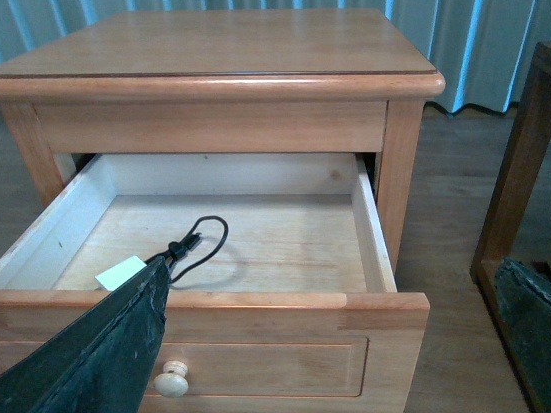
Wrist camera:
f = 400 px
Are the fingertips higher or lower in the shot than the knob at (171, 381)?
higher
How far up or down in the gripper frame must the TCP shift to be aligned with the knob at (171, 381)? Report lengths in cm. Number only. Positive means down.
20.6
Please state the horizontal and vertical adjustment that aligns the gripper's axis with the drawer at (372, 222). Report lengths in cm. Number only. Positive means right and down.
[7.2, 16.9]
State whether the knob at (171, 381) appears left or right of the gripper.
left
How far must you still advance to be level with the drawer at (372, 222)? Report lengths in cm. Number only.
24.8
